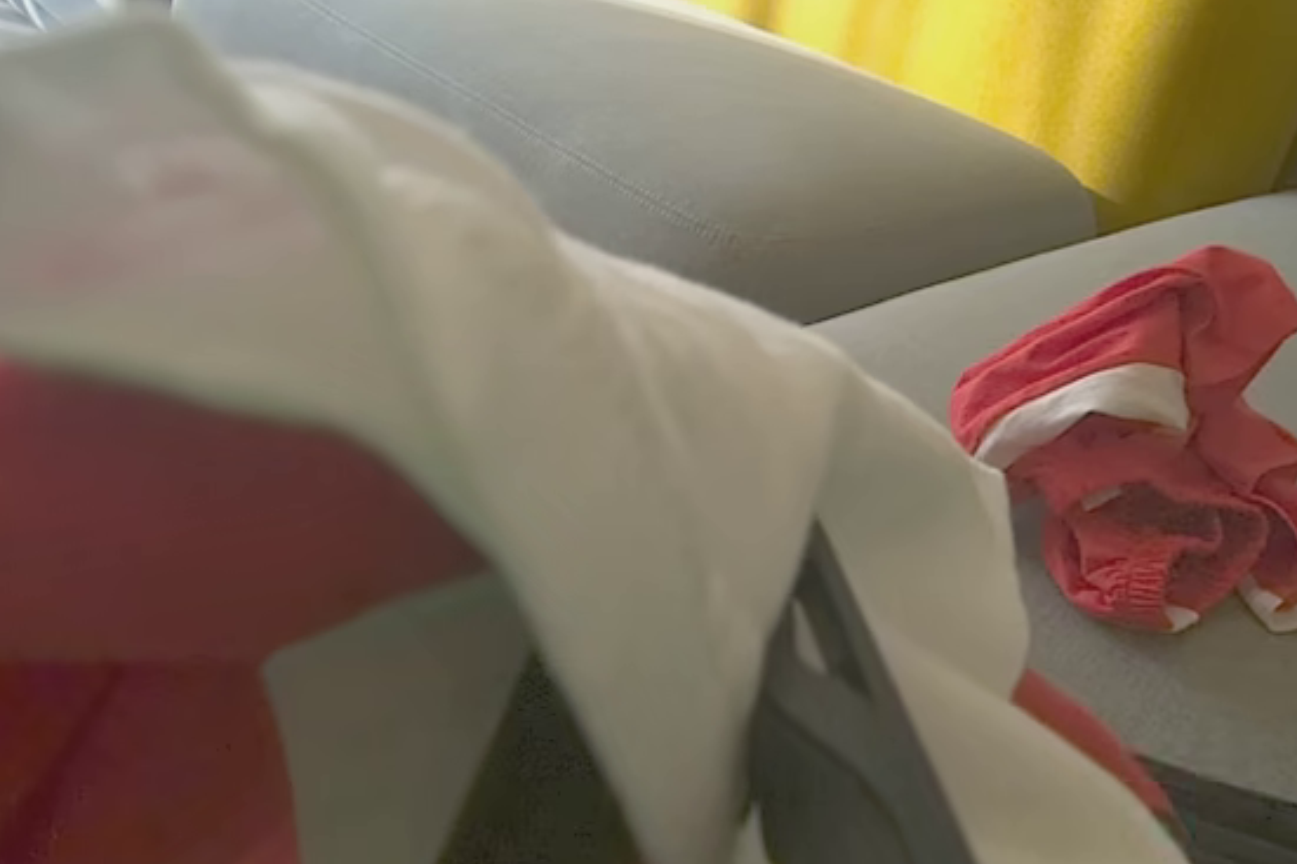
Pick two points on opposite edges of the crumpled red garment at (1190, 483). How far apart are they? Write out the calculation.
Physical size ≈ 15.7 cm
Opposite edges: (1088, 299), (1271, 629)
Apparent size = √((1271 − 1088)² + (629 − 299)²) = 377 px
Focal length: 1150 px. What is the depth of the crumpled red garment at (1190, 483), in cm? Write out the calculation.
Distance = focal length × physical size / apparent size = 1150 × 15.7 / 377 = 47.9 cm
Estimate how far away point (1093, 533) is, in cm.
46.5
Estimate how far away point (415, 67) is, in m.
1.089
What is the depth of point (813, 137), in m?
0.962
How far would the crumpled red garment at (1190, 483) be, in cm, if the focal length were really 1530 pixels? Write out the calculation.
Distance = focal length × physical size / apparent size = 1530 × 15.7 / 377 = 63.7 cm
